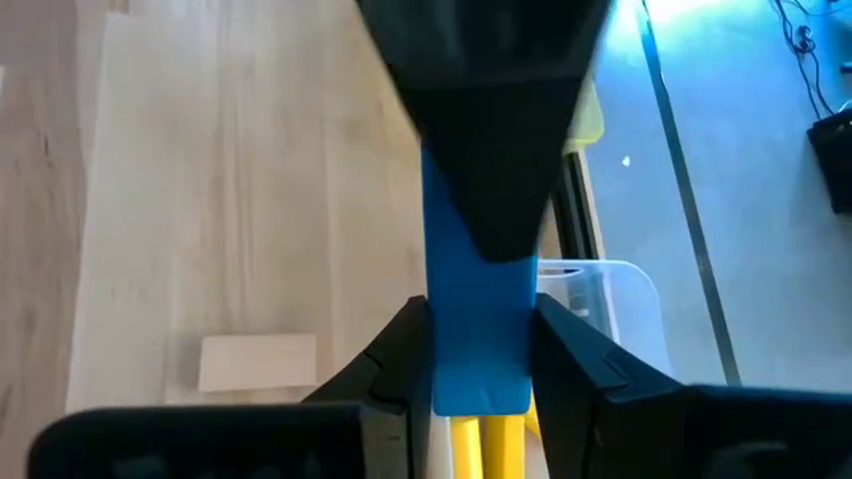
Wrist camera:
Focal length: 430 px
direction to move the plain wood block at pixel x=264, y=361 to reach the blue block at pixel x=481, y=292, left or right: right
Pushing the plain wood block at pixel x=264, y=361 to the blue block at pixel x=481, y=292 moves it, in depth from the camera, closer
